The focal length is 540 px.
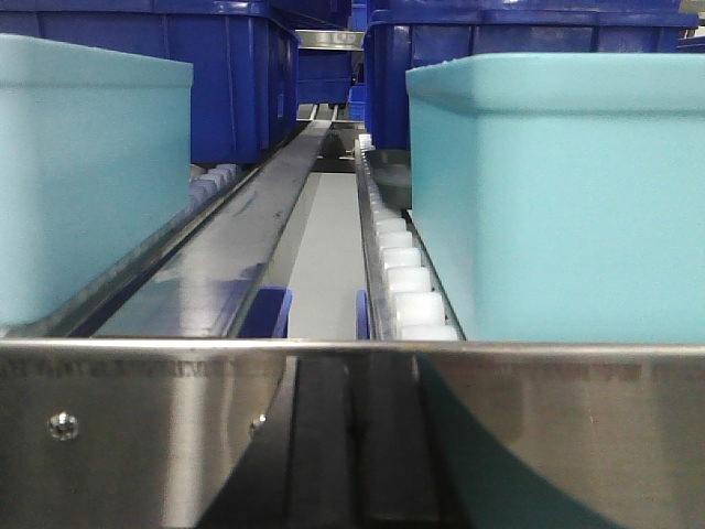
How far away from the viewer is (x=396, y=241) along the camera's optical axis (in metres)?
0.379

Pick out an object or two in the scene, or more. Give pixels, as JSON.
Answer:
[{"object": "flat metal lane", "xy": [221, 266]}]

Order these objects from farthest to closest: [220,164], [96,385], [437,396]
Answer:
[220,164] → [96,385] → [437,396]

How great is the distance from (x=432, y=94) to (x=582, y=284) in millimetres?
123

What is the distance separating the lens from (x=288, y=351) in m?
0.191

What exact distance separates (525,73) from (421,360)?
11.2 centimetres

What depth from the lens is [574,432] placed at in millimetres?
189

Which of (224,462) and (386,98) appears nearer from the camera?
(224,462)

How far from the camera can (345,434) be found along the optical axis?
0.086m

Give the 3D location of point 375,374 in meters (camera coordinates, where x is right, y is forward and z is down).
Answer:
(0.004, 0.104, 0.024)

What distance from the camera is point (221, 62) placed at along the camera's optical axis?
1.933ft

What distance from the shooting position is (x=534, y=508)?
6.8 cm

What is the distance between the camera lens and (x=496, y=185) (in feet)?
0.665

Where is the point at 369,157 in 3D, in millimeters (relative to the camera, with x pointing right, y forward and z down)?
(20, 619, -103)

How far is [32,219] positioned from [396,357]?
0.192 m

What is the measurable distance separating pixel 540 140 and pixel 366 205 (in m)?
0.292

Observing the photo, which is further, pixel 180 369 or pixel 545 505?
pixel 180 369

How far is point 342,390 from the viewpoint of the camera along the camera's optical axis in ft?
0.324
